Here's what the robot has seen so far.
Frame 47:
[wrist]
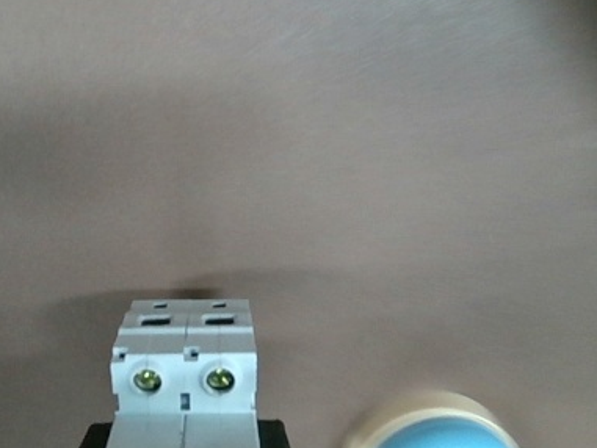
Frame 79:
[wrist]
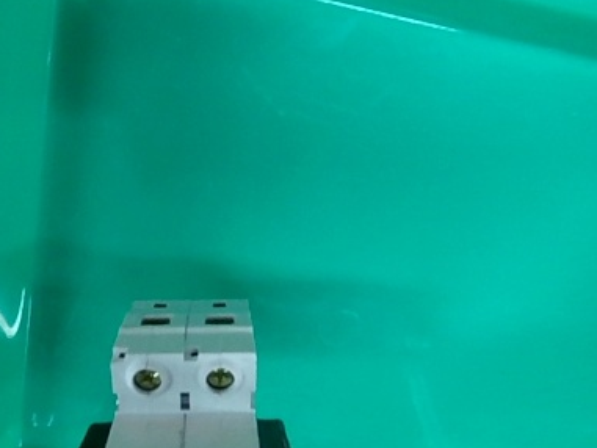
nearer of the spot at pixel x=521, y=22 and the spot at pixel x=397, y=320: spot at pixel x=521, y=22
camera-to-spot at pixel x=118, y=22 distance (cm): 17.8
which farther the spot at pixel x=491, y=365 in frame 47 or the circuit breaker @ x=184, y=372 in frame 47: spot at pixel x=491, y=365 in frame 47
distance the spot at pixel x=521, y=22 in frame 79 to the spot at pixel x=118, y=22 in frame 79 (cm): 11.6
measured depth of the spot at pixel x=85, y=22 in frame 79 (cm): 17.7
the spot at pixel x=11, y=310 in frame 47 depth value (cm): 19.3
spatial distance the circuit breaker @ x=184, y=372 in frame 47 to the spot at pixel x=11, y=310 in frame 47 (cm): 8.2
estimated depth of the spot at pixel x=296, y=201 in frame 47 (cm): 19.9
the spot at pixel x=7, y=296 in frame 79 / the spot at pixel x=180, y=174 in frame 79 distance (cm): 7.4
